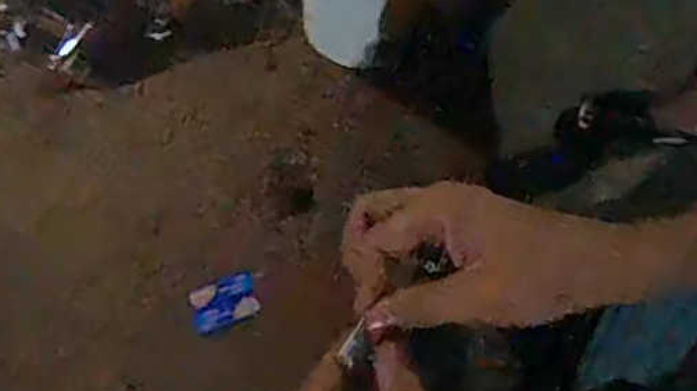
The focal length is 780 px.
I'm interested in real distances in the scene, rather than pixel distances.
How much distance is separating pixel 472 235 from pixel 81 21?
40.4 cm

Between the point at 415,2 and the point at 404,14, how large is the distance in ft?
0.042

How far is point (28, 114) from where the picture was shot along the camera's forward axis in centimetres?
63.3

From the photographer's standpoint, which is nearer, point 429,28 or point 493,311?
point 493,311

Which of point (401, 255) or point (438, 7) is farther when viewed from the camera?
point (438, 7)

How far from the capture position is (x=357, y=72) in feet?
2.163

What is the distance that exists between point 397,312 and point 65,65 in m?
0.391

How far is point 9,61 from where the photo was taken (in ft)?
2.083

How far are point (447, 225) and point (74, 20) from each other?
1.298 ft

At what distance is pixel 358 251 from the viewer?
1.363 feet

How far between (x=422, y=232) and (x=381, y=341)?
6.1 cm

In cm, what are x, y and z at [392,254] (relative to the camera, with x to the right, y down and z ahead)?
(2.3, 3.1, 41.4)

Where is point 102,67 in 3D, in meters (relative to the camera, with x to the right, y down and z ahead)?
(-0.208, -0.108, 0.653)

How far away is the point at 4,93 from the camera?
2.071 ft

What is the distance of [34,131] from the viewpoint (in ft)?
2.078

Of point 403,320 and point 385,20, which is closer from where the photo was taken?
point 403,320

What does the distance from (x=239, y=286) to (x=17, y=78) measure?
255 mm

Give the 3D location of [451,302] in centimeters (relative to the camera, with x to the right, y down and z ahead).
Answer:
(5.3, 5.6, 40.7)

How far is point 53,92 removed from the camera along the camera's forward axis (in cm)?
63.9

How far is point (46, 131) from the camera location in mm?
637

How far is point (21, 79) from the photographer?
2.086 ft
